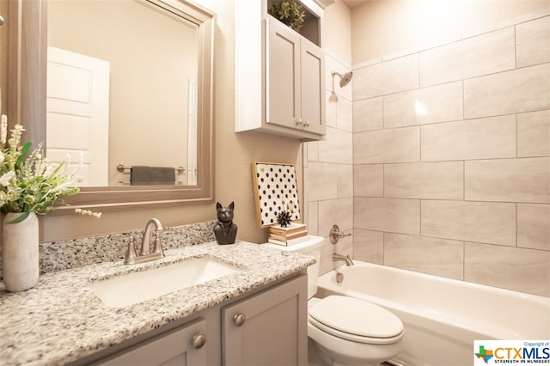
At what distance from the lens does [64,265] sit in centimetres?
95

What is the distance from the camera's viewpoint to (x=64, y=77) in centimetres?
97

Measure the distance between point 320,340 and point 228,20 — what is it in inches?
70.1

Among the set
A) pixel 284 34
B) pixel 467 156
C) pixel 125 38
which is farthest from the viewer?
pixel 467 156

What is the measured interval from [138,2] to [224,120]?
63 cm

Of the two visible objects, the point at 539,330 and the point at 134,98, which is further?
the point at 539,330

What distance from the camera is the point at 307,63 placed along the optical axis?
166cm

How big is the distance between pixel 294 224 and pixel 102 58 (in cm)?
129

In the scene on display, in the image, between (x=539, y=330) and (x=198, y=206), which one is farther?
(x=539, y=330)

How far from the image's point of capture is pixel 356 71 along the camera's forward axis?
104 inches

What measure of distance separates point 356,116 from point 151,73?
195 cm

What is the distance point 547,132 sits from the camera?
70.1 inches

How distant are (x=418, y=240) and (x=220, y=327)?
2.01 meters

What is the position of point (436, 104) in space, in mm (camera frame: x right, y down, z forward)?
(1301, -631, 2184)

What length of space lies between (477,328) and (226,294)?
4.90 feet

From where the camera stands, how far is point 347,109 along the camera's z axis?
258 centimetres

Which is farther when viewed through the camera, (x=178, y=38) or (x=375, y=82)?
(x=375, y=82)

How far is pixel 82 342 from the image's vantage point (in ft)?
1.74

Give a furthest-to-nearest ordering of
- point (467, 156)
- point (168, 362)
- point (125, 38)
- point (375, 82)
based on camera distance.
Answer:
point (375, 82), point (467, 156), point (125, 38), point (168, 362)

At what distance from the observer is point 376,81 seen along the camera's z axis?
8.19 feet

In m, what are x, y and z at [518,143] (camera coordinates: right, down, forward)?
(1.67, -0.27, 1.87)

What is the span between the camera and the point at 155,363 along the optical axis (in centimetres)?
65

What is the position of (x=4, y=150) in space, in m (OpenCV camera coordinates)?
(-0.77, -0.09, 0.77)
